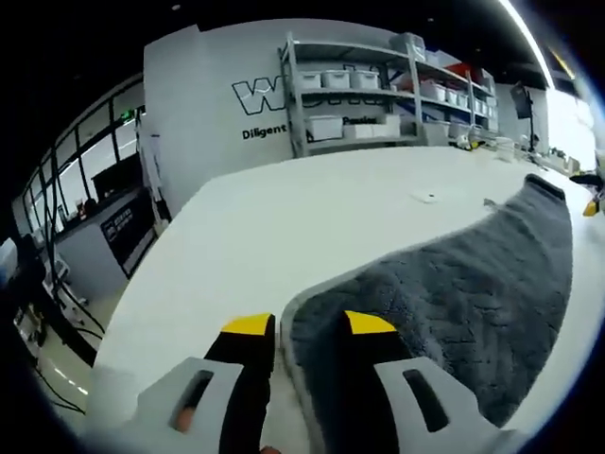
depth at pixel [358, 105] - 92 in
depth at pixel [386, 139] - 80 in
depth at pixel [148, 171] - 59 in
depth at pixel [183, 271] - 8 in
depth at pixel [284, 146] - 91 in
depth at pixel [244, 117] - 81 in
